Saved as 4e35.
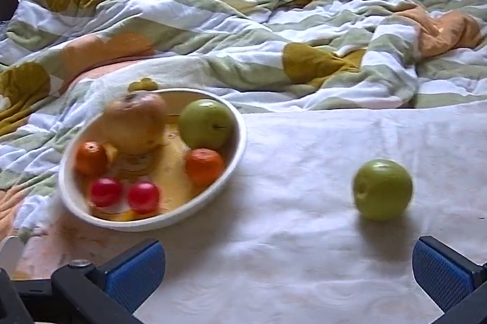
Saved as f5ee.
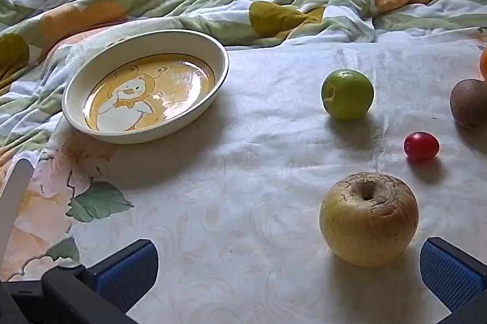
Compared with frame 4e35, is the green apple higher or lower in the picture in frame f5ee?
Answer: higher
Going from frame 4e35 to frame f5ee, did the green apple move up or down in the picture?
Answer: up
